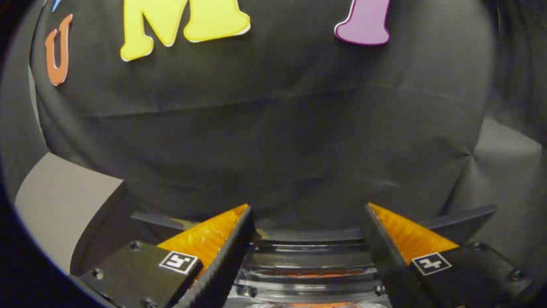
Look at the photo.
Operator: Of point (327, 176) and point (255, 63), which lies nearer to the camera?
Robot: Point (255, 63).
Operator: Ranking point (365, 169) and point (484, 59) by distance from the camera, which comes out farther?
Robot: Point (365, 169).
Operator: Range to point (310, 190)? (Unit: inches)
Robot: 28.5in.
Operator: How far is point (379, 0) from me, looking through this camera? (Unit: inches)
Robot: 11.7in.
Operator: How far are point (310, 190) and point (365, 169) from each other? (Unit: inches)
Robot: 8.2in.
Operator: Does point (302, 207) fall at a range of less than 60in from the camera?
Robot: Yes.
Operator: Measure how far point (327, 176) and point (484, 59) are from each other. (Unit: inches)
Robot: 24.0in.
